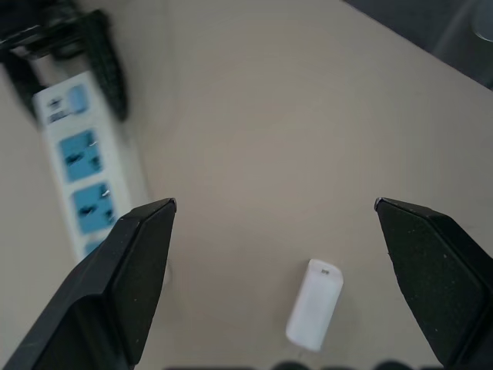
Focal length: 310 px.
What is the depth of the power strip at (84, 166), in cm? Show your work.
Actual size ≈ 6.5 cm
Edges: (55, 174), (136, 152)
Apparent size = √((136 - 55)² + (174 - 152)²) = 84 px
Depth = focal length × actual size / apparent size = 310 × 6.5 / 84 = 24.0 cm
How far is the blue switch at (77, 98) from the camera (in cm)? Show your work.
Actual size ≈ 2.0 cm
Edges: (74, 86), (82, 112)
Apparent size = √((82 - 74)² + (112 - 86)²) = 27 px
Depth = focal length × actual size / apparent size = 310 × 2.0 / 27 = 23.0 cm
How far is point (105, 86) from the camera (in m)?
0.23
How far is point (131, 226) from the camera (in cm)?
7.4
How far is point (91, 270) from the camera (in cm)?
6.3
